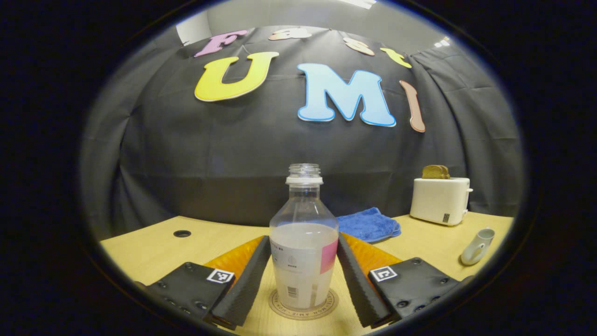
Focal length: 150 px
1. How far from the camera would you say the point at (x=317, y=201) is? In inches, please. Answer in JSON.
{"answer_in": 4.9}
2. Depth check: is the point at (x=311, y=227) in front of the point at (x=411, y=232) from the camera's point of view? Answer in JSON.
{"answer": true}
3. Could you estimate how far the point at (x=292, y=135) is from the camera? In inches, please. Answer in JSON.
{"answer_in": 17.8}
